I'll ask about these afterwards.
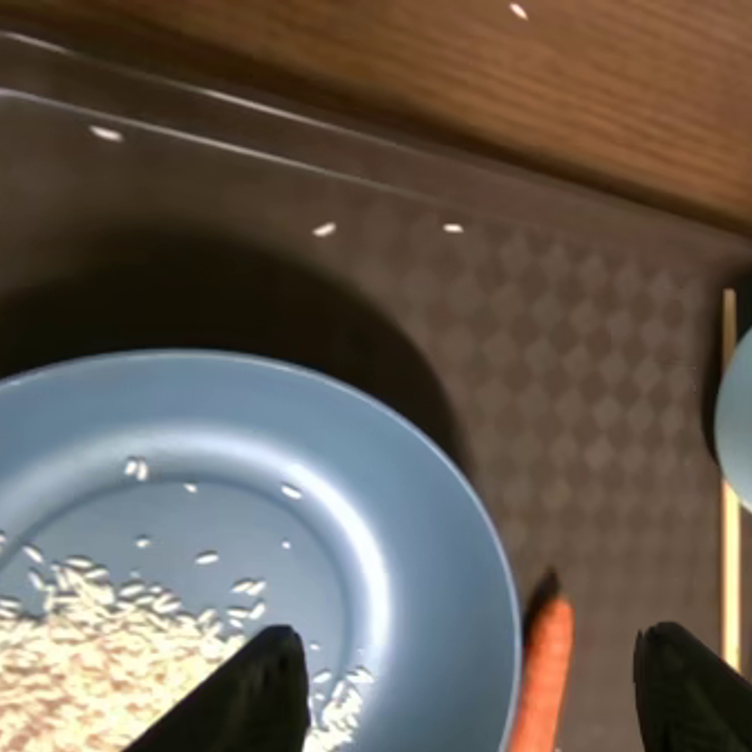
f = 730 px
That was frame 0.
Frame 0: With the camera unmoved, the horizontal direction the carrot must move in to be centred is left.
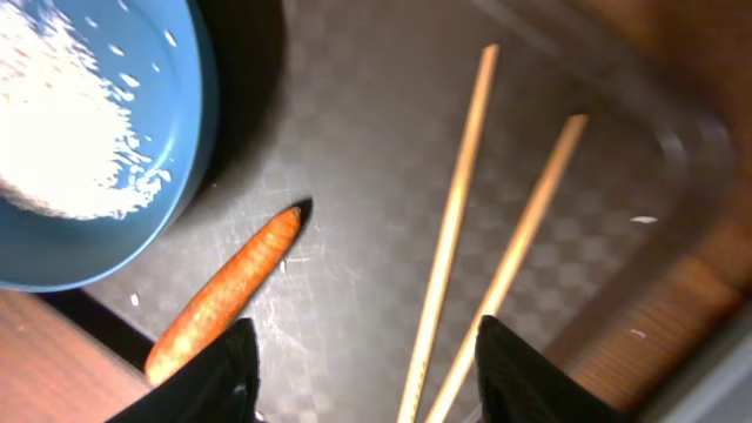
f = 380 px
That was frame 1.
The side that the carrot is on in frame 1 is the left.
